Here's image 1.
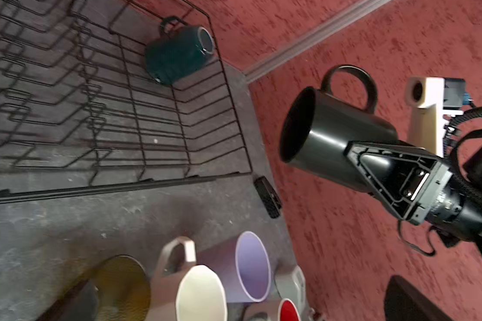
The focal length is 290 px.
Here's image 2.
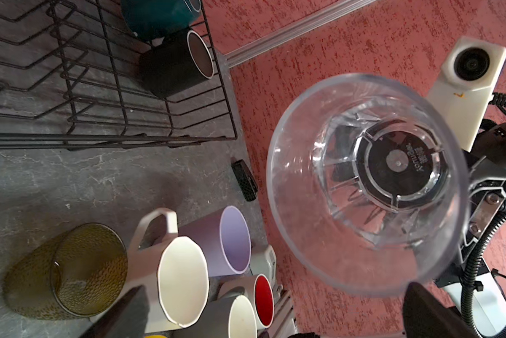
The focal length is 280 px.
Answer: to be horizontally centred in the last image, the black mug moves right.
